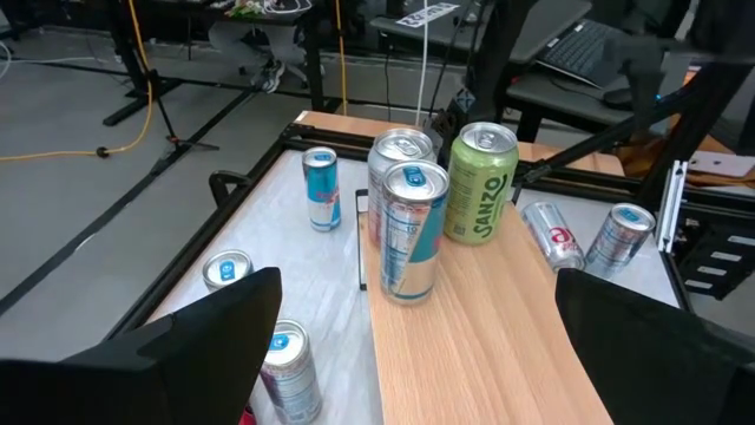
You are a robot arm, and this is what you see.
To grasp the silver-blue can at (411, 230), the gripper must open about 5.0 cm.
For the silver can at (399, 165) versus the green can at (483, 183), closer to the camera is the silver can.
